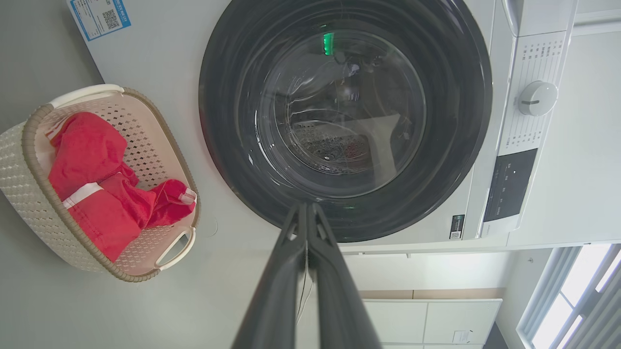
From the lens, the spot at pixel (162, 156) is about 0.41 meters away.
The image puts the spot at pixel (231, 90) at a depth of 0.38 meters.
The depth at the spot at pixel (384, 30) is 0.34 meters.
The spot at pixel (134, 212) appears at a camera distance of 0.35 meters.
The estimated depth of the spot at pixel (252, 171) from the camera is 0.44 meters.
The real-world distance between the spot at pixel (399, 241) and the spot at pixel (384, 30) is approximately 0.36 meters.
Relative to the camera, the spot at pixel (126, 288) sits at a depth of 0.47 meters.
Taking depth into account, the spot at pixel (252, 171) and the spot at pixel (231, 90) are 0.14 meters apart.
